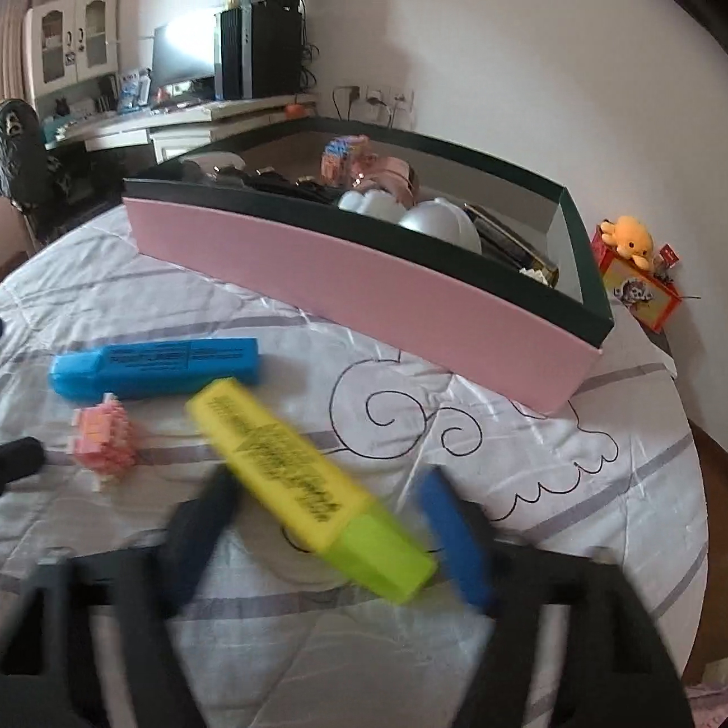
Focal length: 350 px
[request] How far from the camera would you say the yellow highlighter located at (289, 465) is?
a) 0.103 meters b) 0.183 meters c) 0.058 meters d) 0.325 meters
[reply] a) 0.103 meters
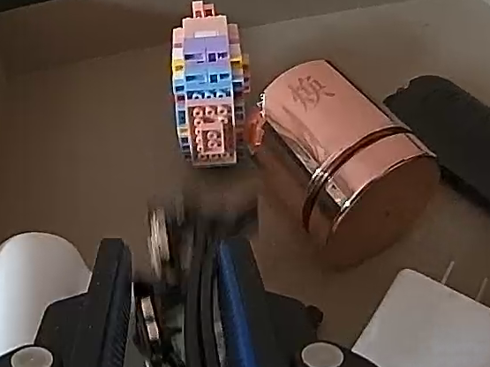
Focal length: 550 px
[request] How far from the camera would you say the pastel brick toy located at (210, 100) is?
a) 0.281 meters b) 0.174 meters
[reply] b) 0.174 meters
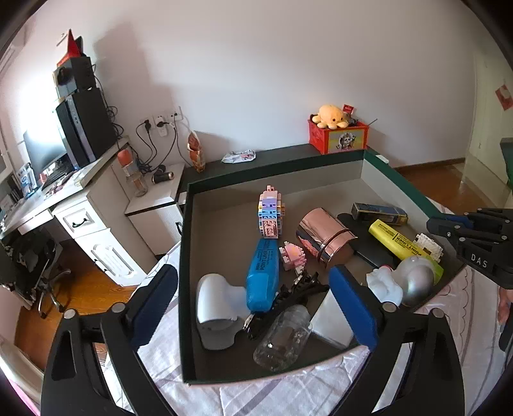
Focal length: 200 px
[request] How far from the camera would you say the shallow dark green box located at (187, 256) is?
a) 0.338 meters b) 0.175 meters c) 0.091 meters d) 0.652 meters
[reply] b) 0.175 meters
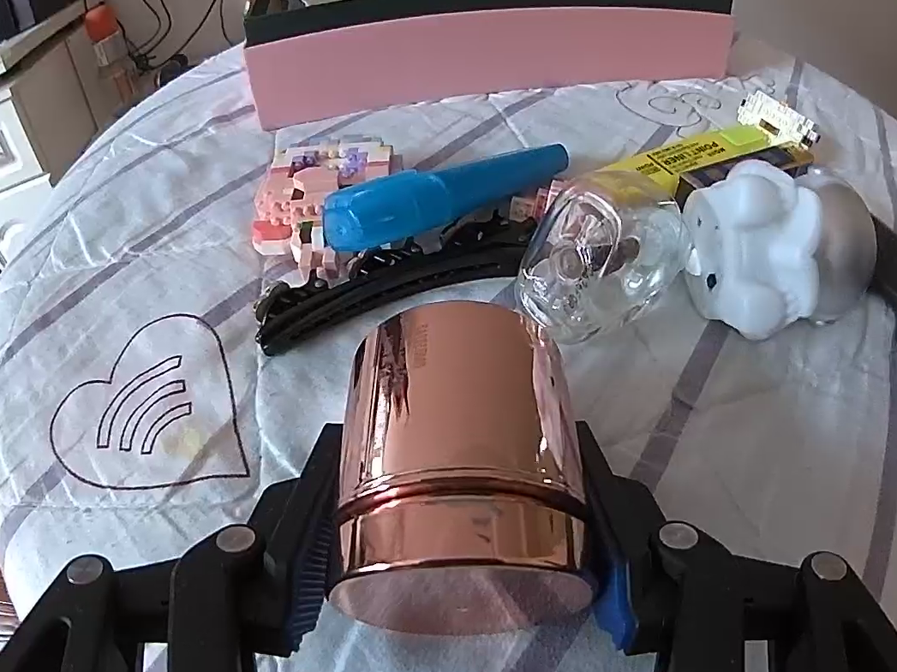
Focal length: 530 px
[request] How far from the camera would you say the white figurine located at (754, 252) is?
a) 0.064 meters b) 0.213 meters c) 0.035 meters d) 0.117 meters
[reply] d) 0.117 meters
